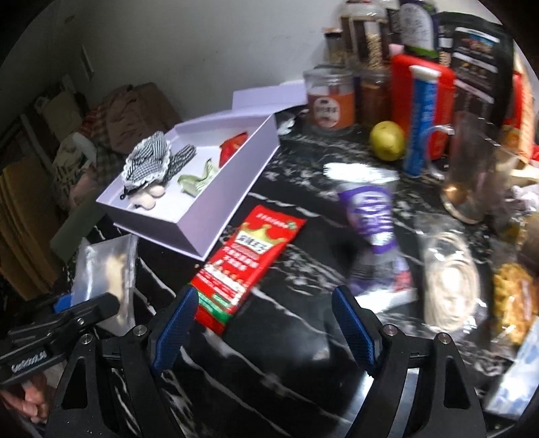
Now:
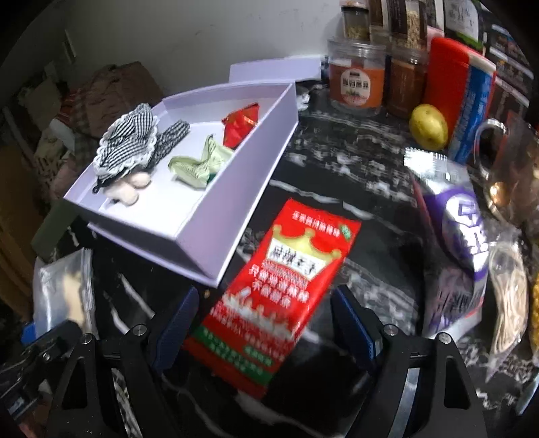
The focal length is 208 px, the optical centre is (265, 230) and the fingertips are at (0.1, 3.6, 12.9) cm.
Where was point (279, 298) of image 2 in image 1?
[239, 265]
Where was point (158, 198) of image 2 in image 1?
[169, 204]
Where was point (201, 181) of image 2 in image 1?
[200, 193]
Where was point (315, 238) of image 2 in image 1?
[269, 229]
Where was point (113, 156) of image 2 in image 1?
[137, 173]
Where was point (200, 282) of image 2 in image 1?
[193, 259]
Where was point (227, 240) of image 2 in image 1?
[212, 231]
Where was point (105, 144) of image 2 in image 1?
[130, 162]
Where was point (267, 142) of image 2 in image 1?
[248, 162]
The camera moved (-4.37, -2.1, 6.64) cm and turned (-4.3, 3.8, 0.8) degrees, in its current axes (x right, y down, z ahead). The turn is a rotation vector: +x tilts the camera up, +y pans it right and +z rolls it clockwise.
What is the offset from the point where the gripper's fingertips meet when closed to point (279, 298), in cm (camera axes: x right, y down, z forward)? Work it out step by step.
In image 1: (239, 265)
Lens distortion: small
With the camera's turn undone = (239, 265) rotated by (4.3, -3.8, -0.8) degrees = (226, 250)
Shift in x = 226 − 279 = -53 px
Pixels from centre = 226 − 265 = -39 px
Depth = (focal length × move right − pixels from centre × move ahead) / shift = (208 × (-4.37) − (-39) × 6.64) / (-53) = (-908.96 − (-258.96)) / (-53) = -650 / (-53) = 12.3 cm
Right of the camera ≈ 0.9 cm
Down from the camera ≈ 4.2 cm
Offset = (right, down, depth) − fingertips = (0.9, 4.2, 12.3) − (0.1, 3.6, 12.9) = (0.8, 0.6, -0.6) cm
Between the fingers? yes
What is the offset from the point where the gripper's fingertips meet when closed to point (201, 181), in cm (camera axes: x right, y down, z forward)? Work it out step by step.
In image 1: (200, 193)
Lens distortion: too large to triangulate
Depth by eye ≈ 18.2 cm
Right of the camera ≈ -5.9 cm
Down from the camera ≈ -4.5 cm
Offset = (right, down, depth) − fingertips = (-5.9, -4.5, 18.2) − (0.1, 3.6, 12.9) = (-6.0, -8.1, 5.3) cm
Between the fingers? no
